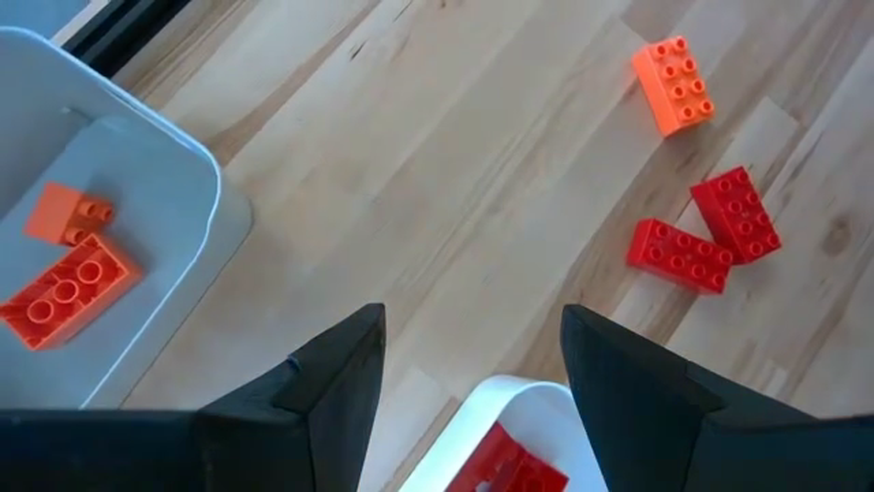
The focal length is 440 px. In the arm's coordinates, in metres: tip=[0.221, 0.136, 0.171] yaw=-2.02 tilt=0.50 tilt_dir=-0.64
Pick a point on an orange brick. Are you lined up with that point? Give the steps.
Orange brick: pixel (96, 274)
Where the gripper would land: (428, 319)
Offset right in the picture ≈ -0.196 m
Offset up in the picture ≈ 0.027 m
Picture right, in the arm's axes = (cos(yaw), sin(yaw)) = (cos(-2.02), sin(-2.02)) = (-0.434, -0.901)
Picture up, in the arm's axes = (-sin(yaw), cos(yaw)) = (0.901, -0.434)
Move = offset right × picture right + offset up × picture up = -0.196 × (-0.434, -0.901) + 0.027 × (0.901, -0.434) = (0.109, 0.165) m
Target = tip + move = (0.221, 0.136) + (0.109, 0.165) = (0.330, 0.301) m
Length of the move = √(0.109² + 0.165²) = 0.198 m
Lined up (within 0.02 m)? 0.198 ≥ 0.02, so no
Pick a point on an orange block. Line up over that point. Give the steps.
Orange block: pixel (665, 66)
Where the gripper would land: (428, 319)
Offset right in the picture ≈ 0.167 m
Offset up in the picture ≈ 0.177 m
Picture right, in the arm's axes = (cos(yaw), sin(yaw)) = (cos(-2.02), sin(-2.02)) = (-0.434, -0.901)
Picture up, in the arm's axes = (-sin(yaw), cos(yaw)) = (0.901, -0.434)
Move = offset right × picture right + offset up × picture up = 0.167 × (-0.434, -0.901) + 0.177 × (0.901, -0.434) = (0.087, -0.227) m
Target = tip + move = (0.221, 0.136) + (0.087, -0.227) = (0.308, -0.091) m
Length of the move = √(0.087² + (-0.227)²) = 0.243 m
Already lined up (within 0.02 m)? 0.243 ≥ 0.02, so no
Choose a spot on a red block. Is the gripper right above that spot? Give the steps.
Red block: pixel (727, 197)
Where the gripper would land: (428, 319)
Offset right in the picture ≈ 0.209 m
Offset up in the picture ≈ 0.084 m
Picture right, in the arm's axes = (cos(yaw), sin(yaw)) = (cos(-2.02), sin(-2.02)) = (-0.434, -0.901)
Picture up, in the arm's axes = (-sin(yaw), cos(yaw)) = (0.901, -0.434)
Move = offset right × picture right + offset up × picture up = 0.209 × (-0.434, -0.901) + 0.084 × (0.901, -0.434) = (-0.015, -0.225) m
Target = tip + move = (0.221, 0.136) + (-0.015, -0.225) = (0.206, -0.089) m
Length of the move = √((-0.015)² + (-0.225)²) = 0.225 m
Lined up (within 0.02 m)? 0.225 ≥ 0.02, so no
